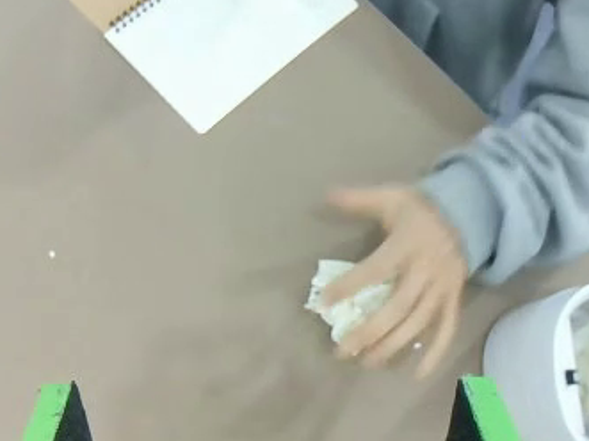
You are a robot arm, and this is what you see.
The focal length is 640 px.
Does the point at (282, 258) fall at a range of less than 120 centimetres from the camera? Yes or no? yes
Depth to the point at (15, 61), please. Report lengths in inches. 23 inches
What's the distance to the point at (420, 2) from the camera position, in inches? 26 inches
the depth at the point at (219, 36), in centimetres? 60 centimetres
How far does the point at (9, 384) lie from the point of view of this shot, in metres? 0.50 metres
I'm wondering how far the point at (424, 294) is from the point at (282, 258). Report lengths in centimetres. 14 centimetres
